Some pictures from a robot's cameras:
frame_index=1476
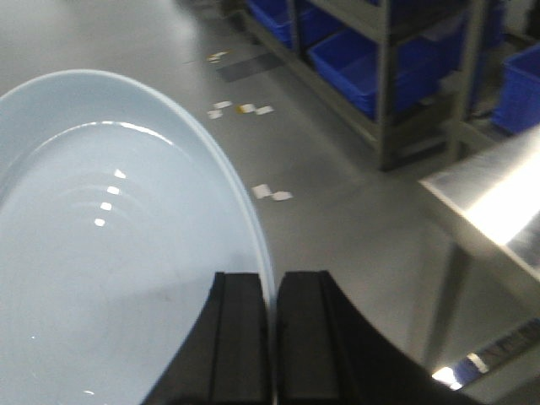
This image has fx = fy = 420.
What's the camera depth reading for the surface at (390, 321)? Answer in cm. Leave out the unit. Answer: 116.7
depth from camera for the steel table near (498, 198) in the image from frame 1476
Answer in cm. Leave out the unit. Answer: 40.4
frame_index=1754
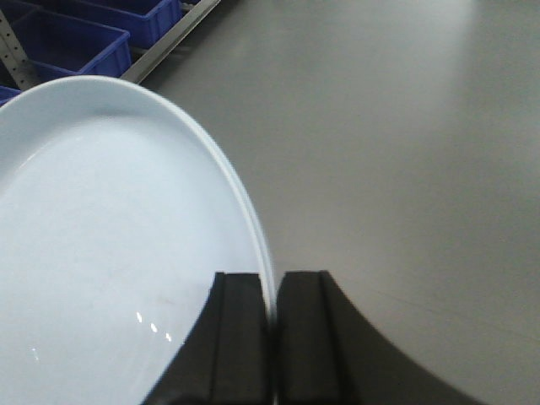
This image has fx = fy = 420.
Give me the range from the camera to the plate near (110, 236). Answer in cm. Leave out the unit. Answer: 16.5
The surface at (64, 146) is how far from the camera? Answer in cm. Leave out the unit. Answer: 17.7
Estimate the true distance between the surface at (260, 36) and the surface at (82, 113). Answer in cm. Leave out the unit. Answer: 241.0
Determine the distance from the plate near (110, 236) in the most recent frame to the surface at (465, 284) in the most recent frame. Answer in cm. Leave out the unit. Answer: 120.0
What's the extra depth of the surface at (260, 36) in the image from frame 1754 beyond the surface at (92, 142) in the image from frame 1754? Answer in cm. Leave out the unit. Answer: 225.2
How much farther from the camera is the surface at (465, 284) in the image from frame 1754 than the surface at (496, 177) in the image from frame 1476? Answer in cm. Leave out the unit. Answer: 74.8
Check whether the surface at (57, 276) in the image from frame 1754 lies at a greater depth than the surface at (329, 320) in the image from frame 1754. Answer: Yes.
